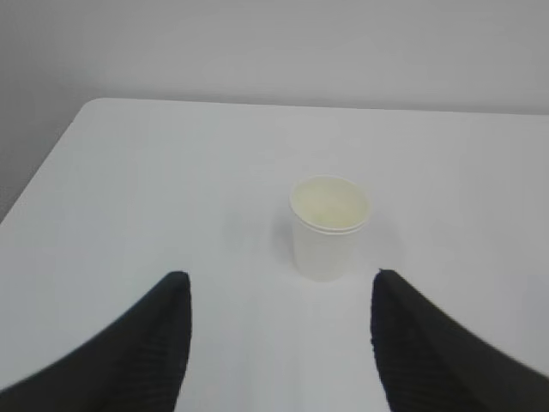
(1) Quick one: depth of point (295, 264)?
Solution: About 42.8 centimetres from the camera.
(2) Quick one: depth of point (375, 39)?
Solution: About 60.9 centimetres from the camera.
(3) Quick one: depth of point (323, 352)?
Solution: About 35.8 centimetres from the camera.
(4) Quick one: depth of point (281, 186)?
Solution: About 52.0 centimetres from the camera.
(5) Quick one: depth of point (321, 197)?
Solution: About 40.7 centimetres from the camera.
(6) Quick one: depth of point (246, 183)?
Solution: About 52.4 centimetres from the camera.
